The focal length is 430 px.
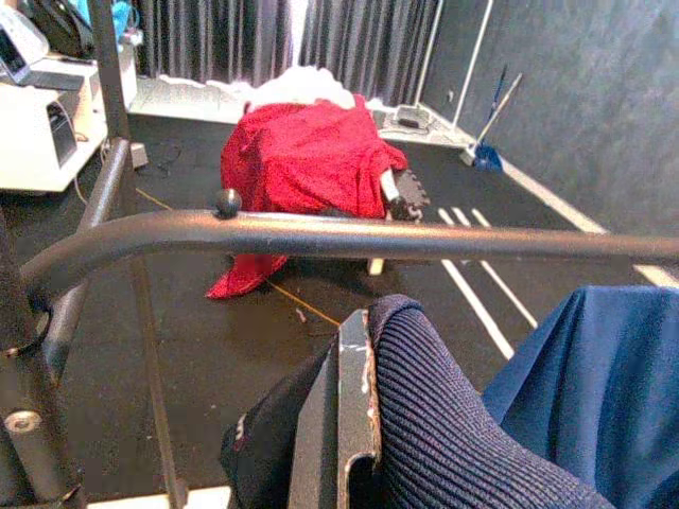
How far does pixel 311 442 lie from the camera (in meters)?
0.070

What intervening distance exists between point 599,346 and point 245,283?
0.937m

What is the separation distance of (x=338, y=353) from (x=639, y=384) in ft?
1.687

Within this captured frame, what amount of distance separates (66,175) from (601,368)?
5.359ft

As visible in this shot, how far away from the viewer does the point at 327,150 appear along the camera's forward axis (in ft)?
4.042

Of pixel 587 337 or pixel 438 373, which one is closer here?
pixel 438 373

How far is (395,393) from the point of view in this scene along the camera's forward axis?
2.85 inches

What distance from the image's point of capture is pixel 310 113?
138.7 cm

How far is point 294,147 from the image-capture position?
1.209 m

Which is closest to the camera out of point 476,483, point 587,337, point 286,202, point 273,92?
point 476,483

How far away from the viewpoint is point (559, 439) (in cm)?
49.9

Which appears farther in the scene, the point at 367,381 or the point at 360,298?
the point at 360,298

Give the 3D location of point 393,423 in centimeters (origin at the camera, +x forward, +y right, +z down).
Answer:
(6.9, 0.8, 2.7)

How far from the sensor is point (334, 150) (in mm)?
1237

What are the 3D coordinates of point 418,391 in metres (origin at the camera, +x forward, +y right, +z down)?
(0.072, 0.013, 0.023)

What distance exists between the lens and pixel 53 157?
137.5cm

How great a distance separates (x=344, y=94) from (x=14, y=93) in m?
1.018
